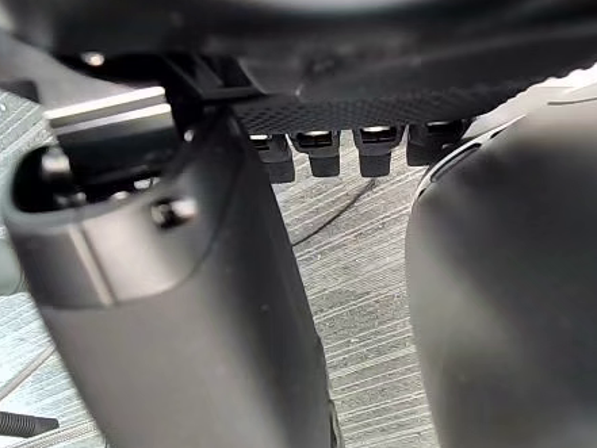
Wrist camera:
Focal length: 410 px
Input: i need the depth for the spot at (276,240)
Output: 0.08 m
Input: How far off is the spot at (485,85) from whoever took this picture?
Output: 0.06 m
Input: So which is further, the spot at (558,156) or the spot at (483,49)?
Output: the spot at (558,156)
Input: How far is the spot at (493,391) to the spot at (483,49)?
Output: 0.06 m
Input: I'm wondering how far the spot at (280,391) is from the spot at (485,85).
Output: 0.06 m
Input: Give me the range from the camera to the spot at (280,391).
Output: 0.07 m
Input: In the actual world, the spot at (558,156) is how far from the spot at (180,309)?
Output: 0.08 m
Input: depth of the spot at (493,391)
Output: 0.07 m
